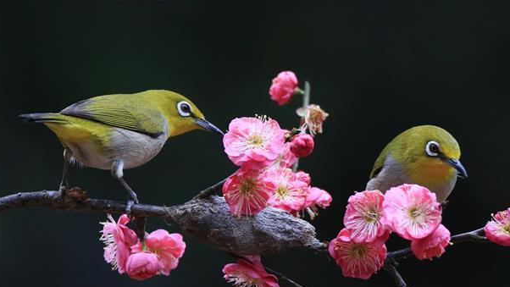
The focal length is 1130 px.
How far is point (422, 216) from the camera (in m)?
0.523
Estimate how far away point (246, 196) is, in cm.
54.4
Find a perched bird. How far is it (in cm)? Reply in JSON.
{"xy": [121, 130], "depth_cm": 62.5}
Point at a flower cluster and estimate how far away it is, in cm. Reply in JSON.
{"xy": [385, 222], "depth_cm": 52.6}
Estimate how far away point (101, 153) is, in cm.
62.5
